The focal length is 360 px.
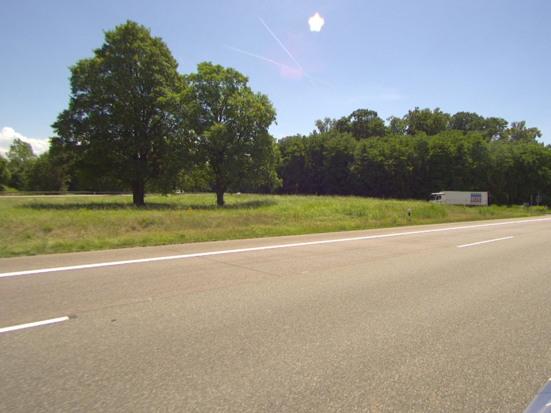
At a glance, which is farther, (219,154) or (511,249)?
(219,154)

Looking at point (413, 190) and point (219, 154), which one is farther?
point (413, 190)

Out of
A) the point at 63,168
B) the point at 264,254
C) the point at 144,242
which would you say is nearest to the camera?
the point at 264,254

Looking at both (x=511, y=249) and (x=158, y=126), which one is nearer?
(x=511, y=249)

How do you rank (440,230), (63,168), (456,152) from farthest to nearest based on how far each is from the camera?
(456,152), (63,168), (440,230)

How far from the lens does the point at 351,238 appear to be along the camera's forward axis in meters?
14.5

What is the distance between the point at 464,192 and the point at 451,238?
57428 millimetres

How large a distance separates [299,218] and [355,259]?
46.4ft

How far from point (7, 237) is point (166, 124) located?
28.4 meters

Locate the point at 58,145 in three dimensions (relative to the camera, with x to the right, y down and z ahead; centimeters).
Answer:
(-2147, -580, 3531)

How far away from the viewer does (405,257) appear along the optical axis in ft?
31.2

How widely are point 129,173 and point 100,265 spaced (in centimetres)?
2468

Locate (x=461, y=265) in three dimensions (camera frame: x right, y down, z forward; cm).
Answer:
(429, 132, 835)

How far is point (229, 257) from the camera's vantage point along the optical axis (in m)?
9.61

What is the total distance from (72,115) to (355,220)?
88.0 ft

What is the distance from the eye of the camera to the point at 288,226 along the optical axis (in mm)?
17762

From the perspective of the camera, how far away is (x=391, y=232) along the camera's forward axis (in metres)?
17.0

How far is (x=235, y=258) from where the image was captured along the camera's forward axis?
931 centimetres

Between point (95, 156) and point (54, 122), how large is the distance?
5.46 metres

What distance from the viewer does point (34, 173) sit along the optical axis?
3073 inches

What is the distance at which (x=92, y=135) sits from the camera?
3256cm

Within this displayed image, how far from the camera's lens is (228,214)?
20.6 meters

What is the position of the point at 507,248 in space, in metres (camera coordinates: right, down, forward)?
(7.43, 1.28, 11.57)
